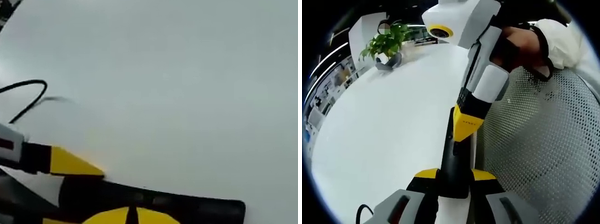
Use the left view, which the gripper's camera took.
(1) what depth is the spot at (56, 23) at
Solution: 0.317 meters
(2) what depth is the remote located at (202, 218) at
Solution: 0.106 meters
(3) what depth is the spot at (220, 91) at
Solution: 0.150 meters
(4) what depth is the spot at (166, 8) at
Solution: 0.212 meters
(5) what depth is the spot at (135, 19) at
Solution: 0.224 meters
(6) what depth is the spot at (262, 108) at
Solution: 0.131 meters
